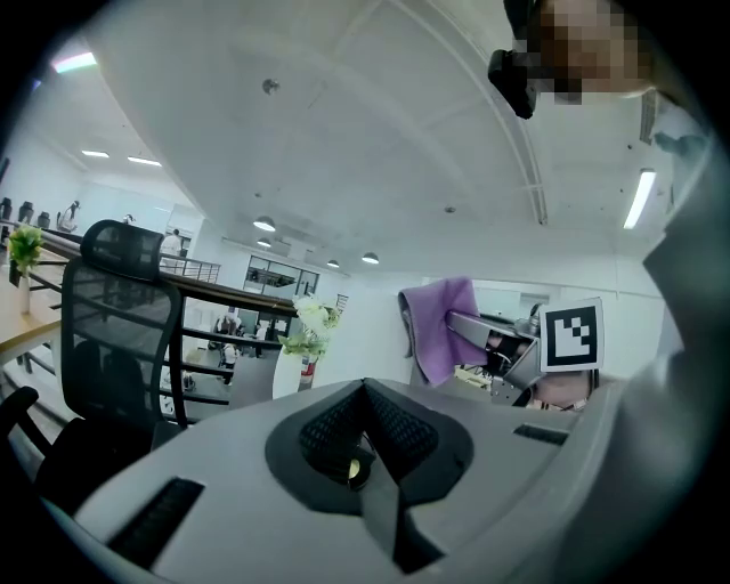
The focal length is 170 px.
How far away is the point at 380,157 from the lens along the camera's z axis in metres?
2.468

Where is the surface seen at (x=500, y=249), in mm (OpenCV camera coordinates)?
(2857, -872, 3011)

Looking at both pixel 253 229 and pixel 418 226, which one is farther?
pixel 253 229

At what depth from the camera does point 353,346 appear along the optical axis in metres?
0.232

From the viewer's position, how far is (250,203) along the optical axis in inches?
145.68

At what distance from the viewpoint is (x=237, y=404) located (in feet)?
1.136

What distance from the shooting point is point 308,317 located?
1.415ft

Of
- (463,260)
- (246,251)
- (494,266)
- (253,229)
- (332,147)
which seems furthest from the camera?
(246,251)

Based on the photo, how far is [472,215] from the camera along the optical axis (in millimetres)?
3177

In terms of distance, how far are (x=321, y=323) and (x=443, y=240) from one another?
179.54 inches

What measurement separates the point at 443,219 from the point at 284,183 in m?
3.637

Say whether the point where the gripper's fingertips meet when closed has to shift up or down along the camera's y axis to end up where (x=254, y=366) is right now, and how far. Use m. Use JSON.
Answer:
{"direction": "down", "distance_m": 0.240}

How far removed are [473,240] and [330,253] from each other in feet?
16.312

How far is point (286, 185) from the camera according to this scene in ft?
10.539

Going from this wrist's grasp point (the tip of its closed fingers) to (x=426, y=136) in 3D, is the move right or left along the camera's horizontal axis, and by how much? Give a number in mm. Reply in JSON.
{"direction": "right", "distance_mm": 857}

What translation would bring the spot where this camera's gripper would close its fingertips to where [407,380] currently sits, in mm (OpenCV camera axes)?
(57, 82, 128)

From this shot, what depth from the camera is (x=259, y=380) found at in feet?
1.610

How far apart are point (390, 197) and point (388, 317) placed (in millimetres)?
3772

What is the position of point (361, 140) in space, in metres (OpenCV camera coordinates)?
(-0.053, -2.364, 2.198)

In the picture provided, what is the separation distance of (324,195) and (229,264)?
4.356 metres

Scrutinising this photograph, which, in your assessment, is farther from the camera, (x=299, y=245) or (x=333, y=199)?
(x=299, y=245)

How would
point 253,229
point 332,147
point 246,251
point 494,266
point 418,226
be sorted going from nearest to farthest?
point 332,147 < point 494,266 < point 418,226 < point 253,229 < point 246,251

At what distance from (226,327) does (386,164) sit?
6674mm

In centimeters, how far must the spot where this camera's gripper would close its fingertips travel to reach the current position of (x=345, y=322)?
14.4

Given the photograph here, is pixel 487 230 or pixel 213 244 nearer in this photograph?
pixel 487 230

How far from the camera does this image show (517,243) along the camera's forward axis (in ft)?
8.984

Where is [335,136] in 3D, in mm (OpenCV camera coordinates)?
(-446, -2428, 2138)
